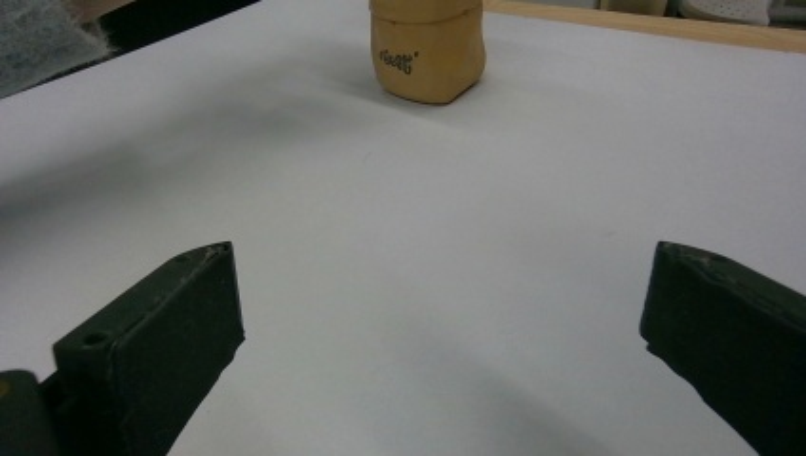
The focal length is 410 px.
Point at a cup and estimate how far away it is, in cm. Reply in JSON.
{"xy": [426, 48], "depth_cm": 27.0}
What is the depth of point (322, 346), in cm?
16.9
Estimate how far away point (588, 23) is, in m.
0.372
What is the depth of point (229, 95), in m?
0.371
